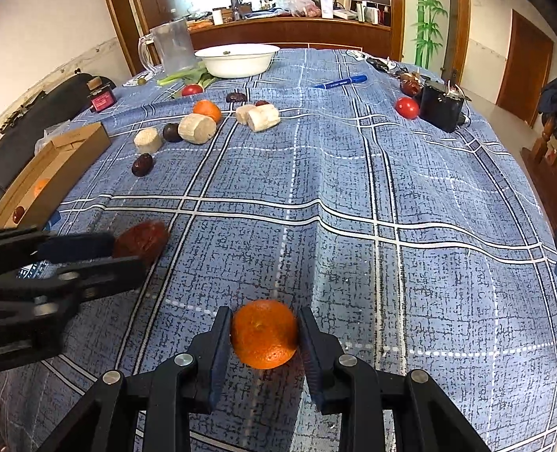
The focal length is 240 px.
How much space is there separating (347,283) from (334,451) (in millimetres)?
95

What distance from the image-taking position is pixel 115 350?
11.2 cm

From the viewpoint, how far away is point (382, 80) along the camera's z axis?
342 millimetres

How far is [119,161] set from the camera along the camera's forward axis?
24.8 cm

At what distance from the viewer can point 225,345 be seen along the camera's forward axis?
0.09 m

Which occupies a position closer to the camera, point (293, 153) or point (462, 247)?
point (462, 247)

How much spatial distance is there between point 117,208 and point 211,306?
0.477ft

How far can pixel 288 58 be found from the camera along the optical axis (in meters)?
0.44

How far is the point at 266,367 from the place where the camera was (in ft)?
0.32

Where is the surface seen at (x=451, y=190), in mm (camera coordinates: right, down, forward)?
(157, -36, 179)

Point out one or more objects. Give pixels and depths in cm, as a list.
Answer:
- orange mandarin (264, 333): 9.7 cm

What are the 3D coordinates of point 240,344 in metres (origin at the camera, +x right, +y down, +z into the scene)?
(-0.016, 0.052, 0.098)

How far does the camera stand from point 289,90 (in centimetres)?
29.7

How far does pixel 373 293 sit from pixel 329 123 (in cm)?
18.8

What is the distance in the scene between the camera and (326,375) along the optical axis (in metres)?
0.07

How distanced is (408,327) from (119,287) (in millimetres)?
158

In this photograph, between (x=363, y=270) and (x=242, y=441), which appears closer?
(x=242, y=441)

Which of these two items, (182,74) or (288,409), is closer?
(288,409)
